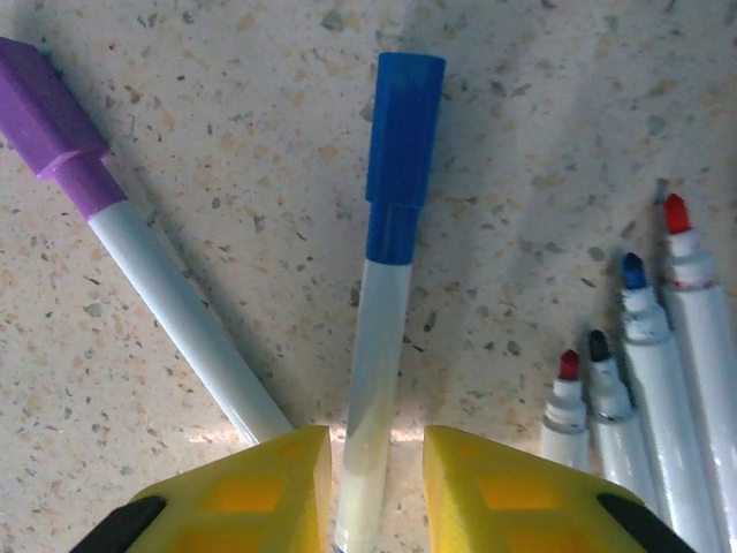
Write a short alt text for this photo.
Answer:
Capped and uncapped markers on a speckled surface, with yellow gripper fingers in front.
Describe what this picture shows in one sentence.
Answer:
Two white markers with purple and blue caps lie on a speckled surface near yellow gripper fingers, with four uncapped markers with red, black and blue tips on the right.
I'd like to know the distance between the purple cap at (46, 115) and the spot at pixel (121, 196).
Answer:
That's roughly 1.8cm.
What distance is the spot at pixel (469, 272) from the camera at?
Answer:
Approximately 9.0cm.
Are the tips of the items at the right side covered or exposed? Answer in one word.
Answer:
Exposed
So how far away from us is the purple cap at (46, 115) in this picture?
Answer:
Estimated at 8.1cm.
